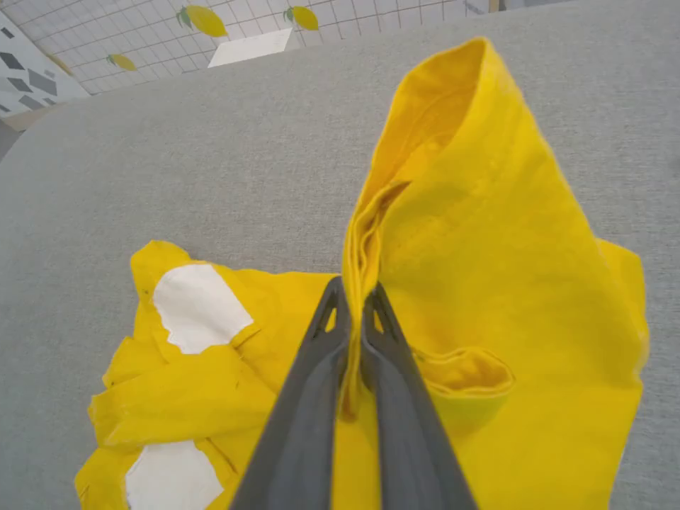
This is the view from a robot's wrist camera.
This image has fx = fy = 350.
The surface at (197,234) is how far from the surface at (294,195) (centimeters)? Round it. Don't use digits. nine centimetres
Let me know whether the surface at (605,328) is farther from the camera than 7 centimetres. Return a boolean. true
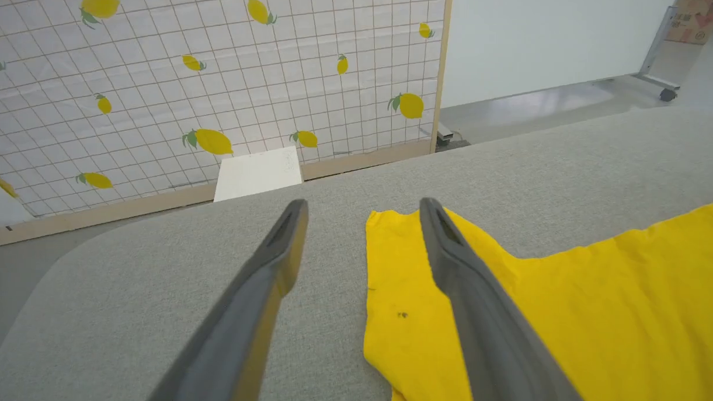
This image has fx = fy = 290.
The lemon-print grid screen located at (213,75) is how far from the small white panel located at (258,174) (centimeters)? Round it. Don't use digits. twenty-seven centimetres
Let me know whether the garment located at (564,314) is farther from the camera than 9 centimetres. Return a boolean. true
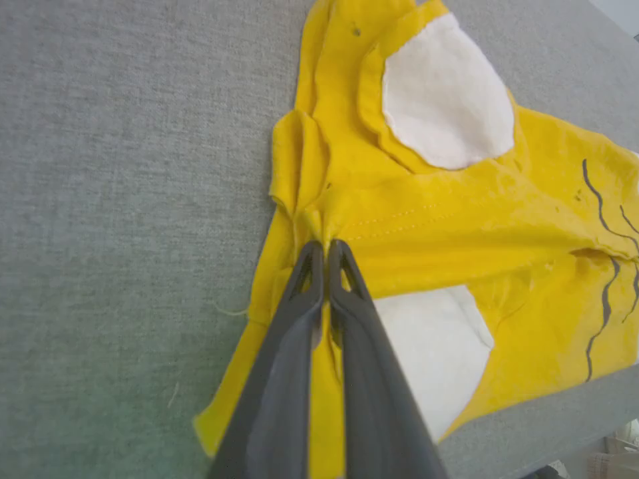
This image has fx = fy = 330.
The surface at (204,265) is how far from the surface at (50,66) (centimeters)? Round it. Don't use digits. eight centimetres
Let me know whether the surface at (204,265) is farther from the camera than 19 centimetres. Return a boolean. false
